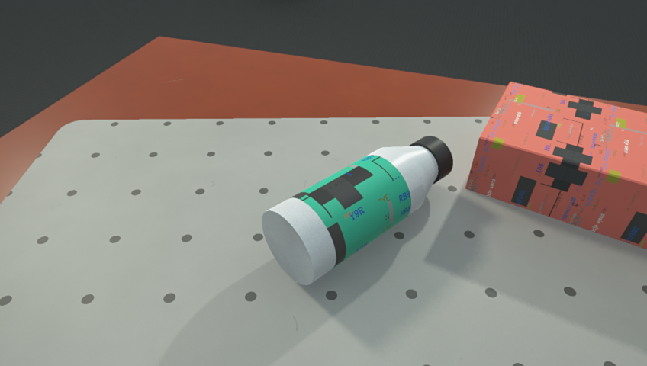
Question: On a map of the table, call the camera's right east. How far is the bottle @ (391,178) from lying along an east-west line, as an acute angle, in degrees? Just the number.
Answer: 41

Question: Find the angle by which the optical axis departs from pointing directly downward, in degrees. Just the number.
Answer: 50

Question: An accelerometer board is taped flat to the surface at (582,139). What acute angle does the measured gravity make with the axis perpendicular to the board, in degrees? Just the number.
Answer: 0

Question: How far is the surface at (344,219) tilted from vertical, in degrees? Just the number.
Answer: 46

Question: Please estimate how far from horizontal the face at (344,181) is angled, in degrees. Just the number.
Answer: 5

